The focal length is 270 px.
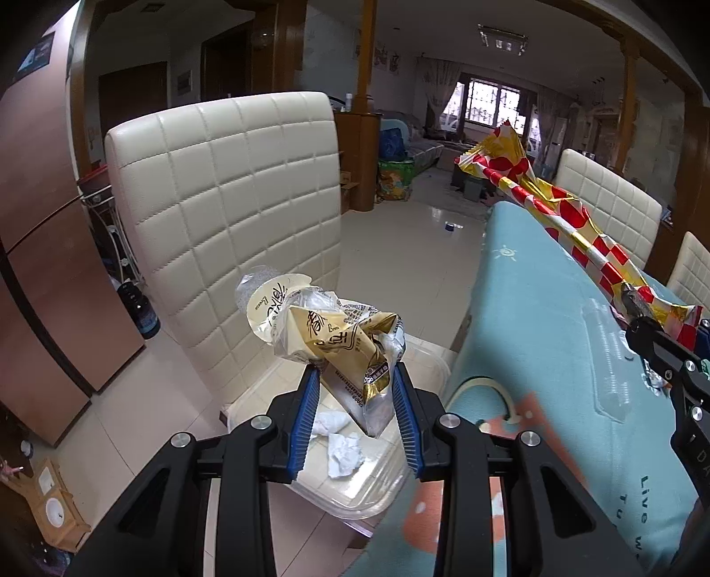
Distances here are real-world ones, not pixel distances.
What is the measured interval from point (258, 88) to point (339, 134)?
938 millimetres

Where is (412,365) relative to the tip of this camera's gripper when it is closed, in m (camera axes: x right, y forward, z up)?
(0.089, 0.279, -0.065)

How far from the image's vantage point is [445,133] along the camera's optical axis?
4629 mm

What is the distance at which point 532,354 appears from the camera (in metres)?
0.210

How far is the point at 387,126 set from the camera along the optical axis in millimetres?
2272

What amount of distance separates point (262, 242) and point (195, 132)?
201 millimetres

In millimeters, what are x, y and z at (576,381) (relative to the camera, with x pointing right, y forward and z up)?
(206, 184, -74)

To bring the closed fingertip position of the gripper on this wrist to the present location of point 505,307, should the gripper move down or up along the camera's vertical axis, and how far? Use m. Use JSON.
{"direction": "up", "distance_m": 0.028}

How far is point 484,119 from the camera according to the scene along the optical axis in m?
4.182

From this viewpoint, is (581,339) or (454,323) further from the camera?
(454,323)

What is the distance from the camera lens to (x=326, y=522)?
2.025 feet

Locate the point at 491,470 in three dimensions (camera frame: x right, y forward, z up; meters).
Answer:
(0.040, 0.062, -0.050)

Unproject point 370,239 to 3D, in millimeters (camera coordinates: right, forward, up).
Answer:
(105, 1891, 441)

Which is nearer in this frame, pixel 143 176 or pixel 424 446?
pixel 424 446

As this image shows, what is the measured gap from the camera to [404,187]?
95.83 inches

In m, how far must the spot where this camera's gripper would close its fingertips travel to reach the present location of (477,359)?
0.136

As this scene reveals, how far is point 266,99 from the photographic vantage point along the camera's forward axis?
31.3 centimetres

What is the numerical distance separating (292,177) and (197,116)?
0.620 ft

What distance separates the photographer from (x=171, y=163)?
0.227m

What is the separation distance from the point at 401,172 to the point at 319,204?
2195mm

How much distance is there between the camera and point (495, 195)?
2.789 meters

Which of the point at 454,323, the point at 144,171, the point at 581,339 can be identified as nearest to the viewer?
the point at 144,171

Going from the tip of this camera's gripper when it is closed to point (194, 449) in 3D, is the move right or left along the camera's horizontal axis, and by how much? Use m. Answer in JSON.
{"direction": "left", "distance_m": 0.046}

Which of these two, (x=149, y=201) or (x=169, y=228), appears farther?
(x=169, y=228)

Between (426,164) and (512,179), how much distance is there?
12.914ft

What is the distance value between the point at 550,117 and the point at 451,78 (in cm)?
209.3

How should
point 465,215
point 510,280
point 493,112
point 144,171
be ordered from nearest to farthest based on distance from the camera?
point 144,171, point 510,280, point 465,215, point 493,112
